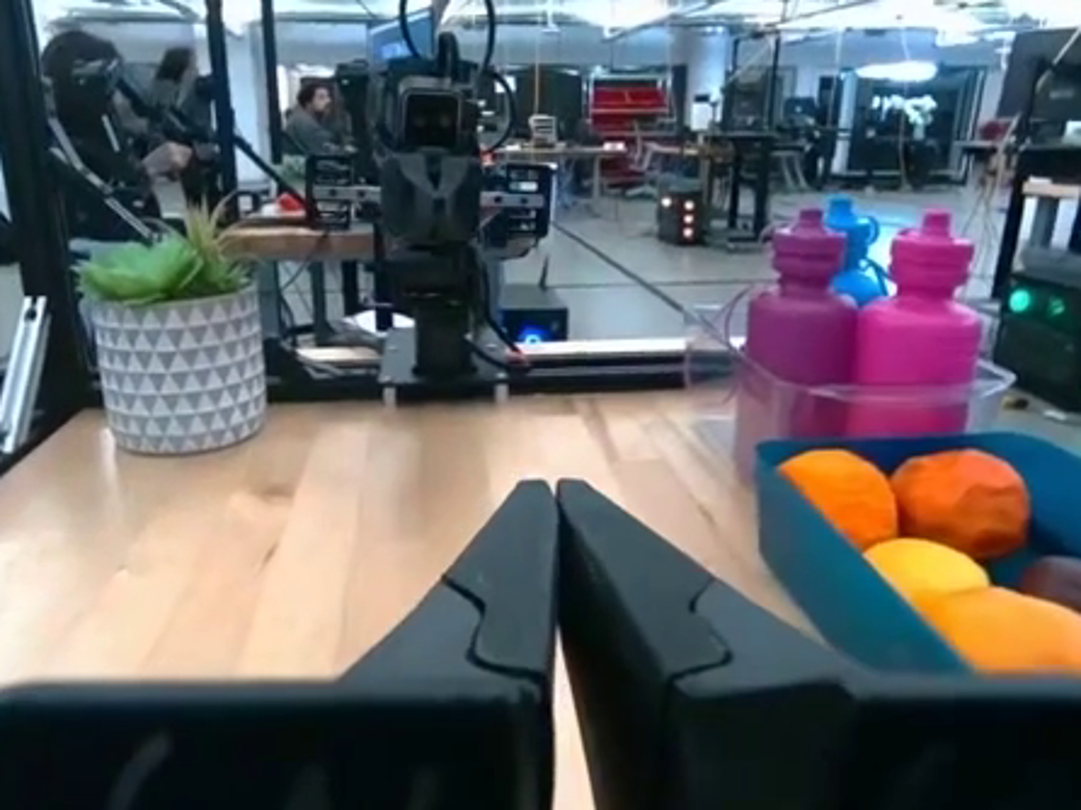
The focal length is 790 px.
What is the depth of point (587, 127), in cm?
547.1
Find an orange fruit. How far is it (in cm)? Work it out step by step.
Location: (961, 493)
Edge pixels: (898, 504), (1028, 504)
Size in pixels = 1028 - 898 = 130 px
Actual size ≈ 7.1 cm
Distance = focal length · actual size / size in pixels = 790 · 7.1 / 130 = 43.1 cm
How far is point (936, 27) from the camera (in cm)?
517.9
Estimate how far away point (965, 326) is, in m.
0.484
